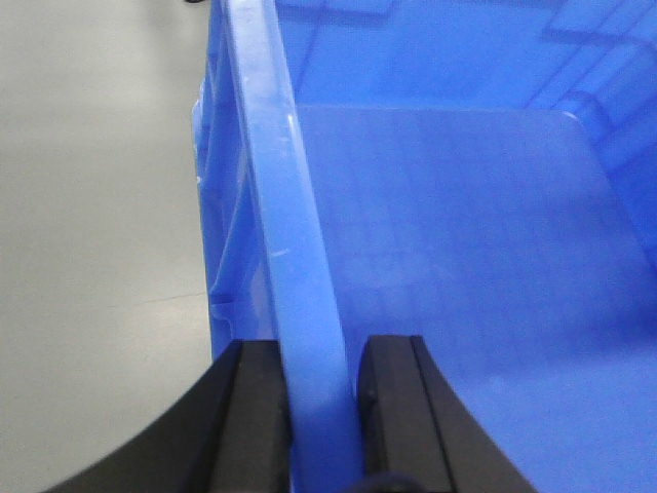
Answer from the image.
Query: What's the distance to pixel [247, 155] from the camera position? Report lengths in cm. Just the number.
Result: 13.3
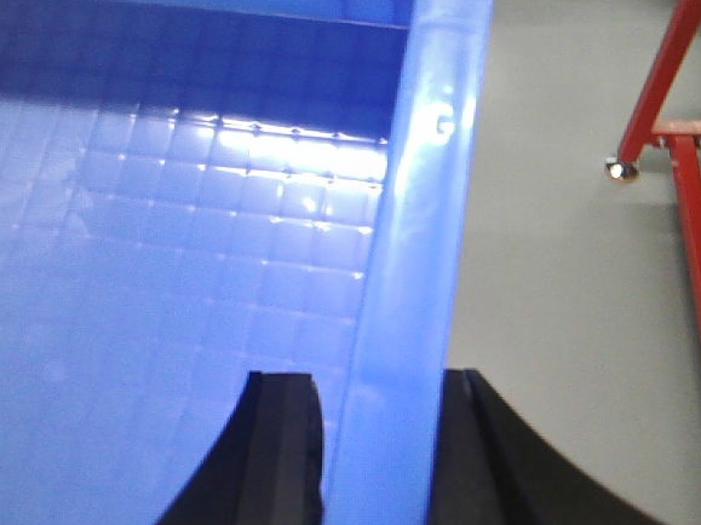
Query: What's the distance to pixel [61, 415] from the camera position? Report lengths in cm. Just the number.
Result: 25.2
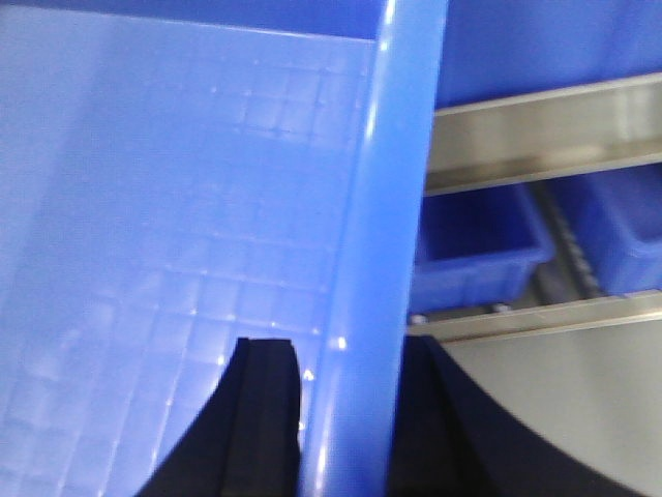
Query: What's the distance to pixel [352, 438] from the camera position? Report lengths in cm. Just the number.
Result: 9.2
